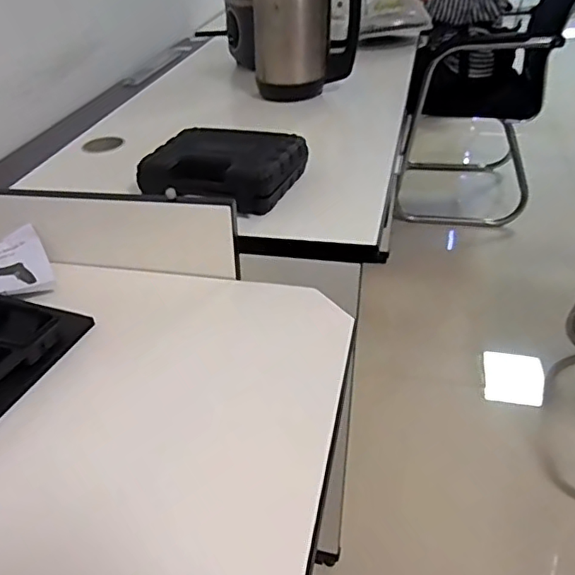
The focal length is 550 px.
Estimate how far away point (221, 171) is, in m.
0.750
